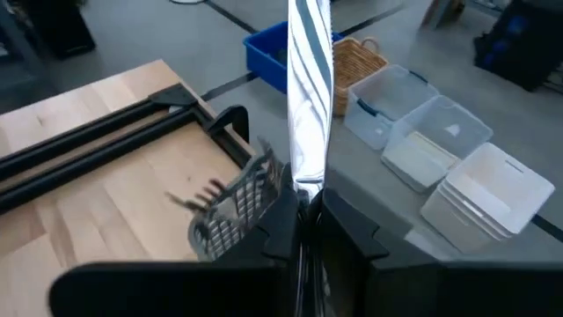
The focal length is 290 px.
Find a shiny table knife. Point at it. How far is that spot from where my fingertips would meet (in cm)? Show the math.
Where the fingertips would meet: pixel (308, 205), depth ≈ 10.9 cm
Shiny table knife: pixel (308, 87), depth ≈ 11.4 cm
Forward = object depth - fingertip depth = 11.4 - 10.9 = 0.5 cm
Right of the fingertips ≈ 0.0 cm
Down from the fingertips ≈ -4.6 cm
Total distance = sqrt(forward^2 + right^2 + down^2) = sqrt(0.5^2 + 0.0^2 + (-4.6)^2) = 4.6 cm
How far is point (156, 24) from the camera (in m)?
2.229
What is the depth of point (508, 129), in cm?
174.8
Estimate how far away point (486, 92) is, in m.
1.968
